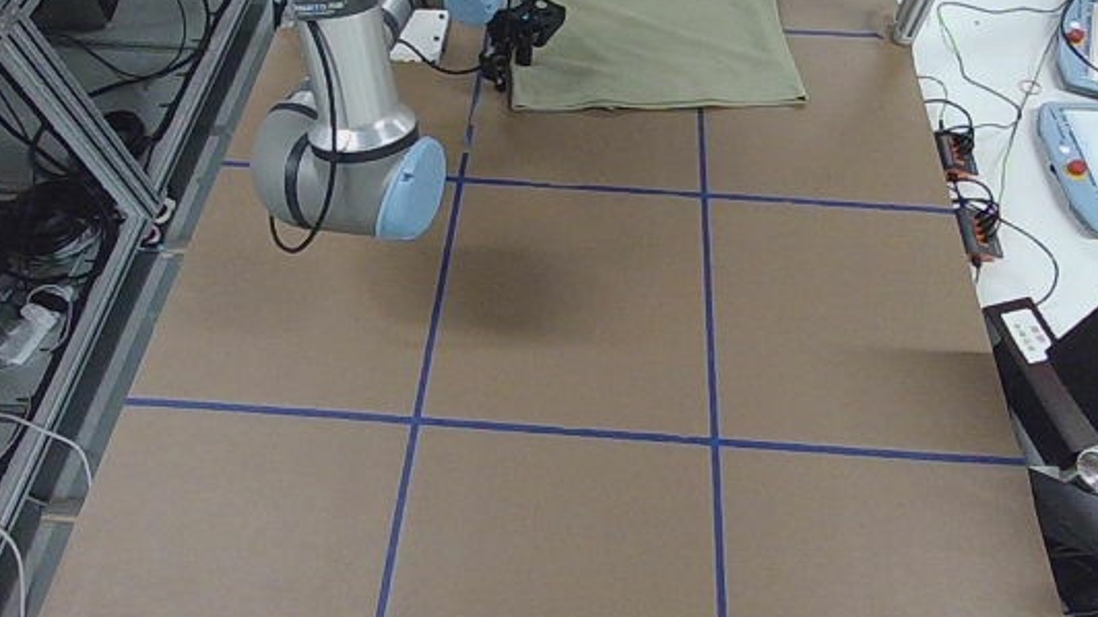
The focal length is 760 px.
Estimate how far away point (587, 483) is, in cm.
97.4
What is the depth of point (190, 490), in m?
0.969
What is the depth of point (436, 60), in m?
1.401
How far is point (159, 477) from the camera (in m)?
0.979
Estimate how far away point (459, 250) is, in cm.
117.6
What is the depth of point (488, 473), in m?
0.980
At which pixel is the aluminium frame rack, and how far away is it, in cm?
(52, 192), 206.3 cm
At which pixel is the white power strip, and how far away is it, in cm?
(34, 322), 184.8 cm
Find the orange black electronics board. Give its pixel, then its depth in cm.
(979, 221), 127.9 cm
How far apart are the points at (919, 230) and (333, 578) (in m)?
0.968
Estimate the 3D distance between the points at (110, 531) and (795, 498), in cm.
85.2
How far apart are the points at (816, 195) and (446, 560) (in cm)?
77.5
